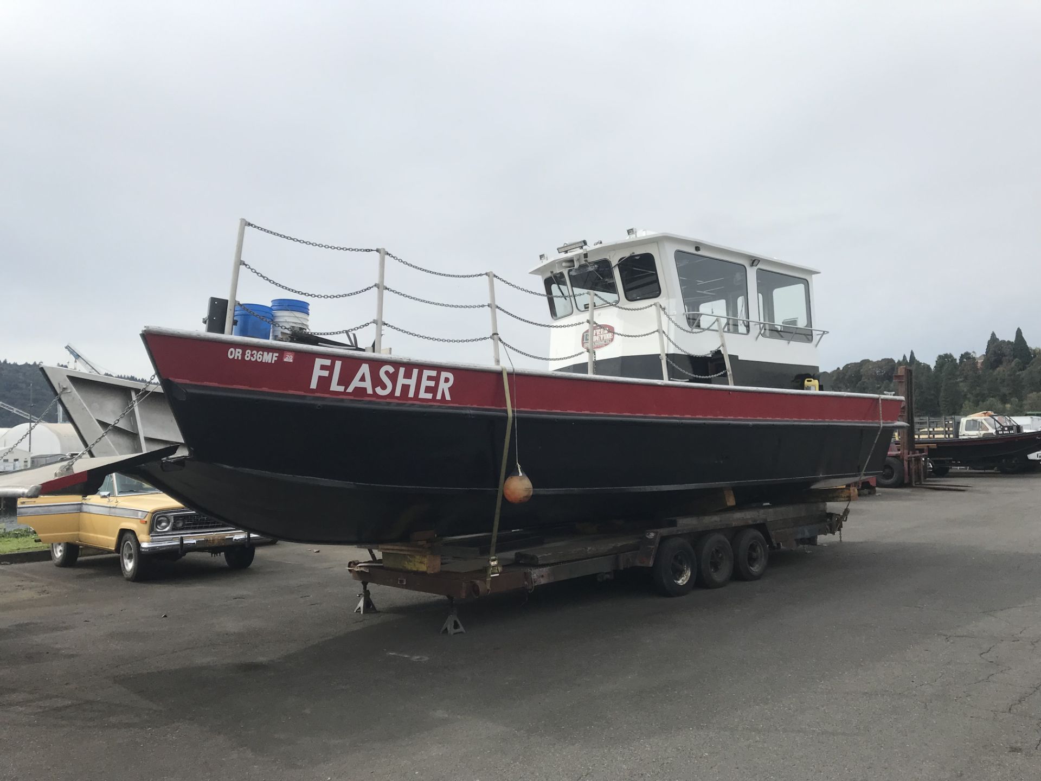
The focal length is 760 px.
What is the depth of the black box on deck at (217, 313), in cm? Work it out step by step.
Edges: (218, 297), (213, 333)
True span ≈ 23.4 cm
Apparent span = sqrt((218 - 213)^2 + (333 - 297)^2) = 36 px
Distance from the camera = focal length * true span / apparent span = 760 * 23.4 / 36 = 494.0 cm
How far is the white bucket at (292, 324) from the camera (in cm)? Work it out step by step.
Edges: (272, 326), (309, 325)
True span ≈ 24.5 cm
Apparent span = sqrt((309 - 272)^2 + (326 - 325)^2) = 37 px
Distance from the camera = focal length * true span / apparent span = 760 * 24.5 / 37 = 503.2 cm
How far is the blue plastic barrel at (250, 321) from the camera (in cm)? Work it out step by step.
Edges: (233, 319), (272, 319)
True span ≈ 26.5 cm
Apparent span = 272 - 233 = 39 px
Distance from the camera = focal length * true span / apparent span = 760 * 26.5 / 39 = 516.4 cm
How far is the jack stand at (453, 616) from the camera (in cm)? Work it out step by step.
Edges: (452, 597), (452, 635)
True span ≈ 29.4 cm
Apparent span = 635 - 597 = 38 px
Distance from the camera = focal length * true span / apparent span = 760 * 29.4 / 38 = 588.0 cm
